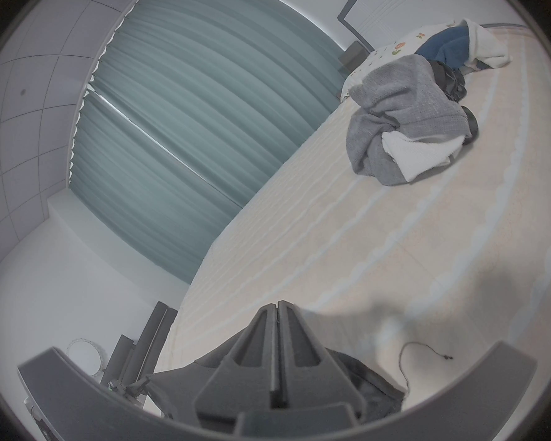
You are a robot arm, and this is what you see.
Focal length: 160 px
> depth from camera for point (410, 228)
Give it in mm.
151 millimeters
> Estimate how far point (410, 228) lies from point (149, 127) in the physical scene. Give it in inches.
76.2 inches
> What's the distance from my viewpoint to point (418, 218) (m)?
0.147 meters
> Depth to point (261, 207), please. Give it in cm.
78.4 centimeters
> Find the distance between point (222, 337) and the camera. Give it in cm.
30.7 centimeters
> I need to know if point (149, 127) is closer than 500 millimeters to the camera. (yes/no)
no
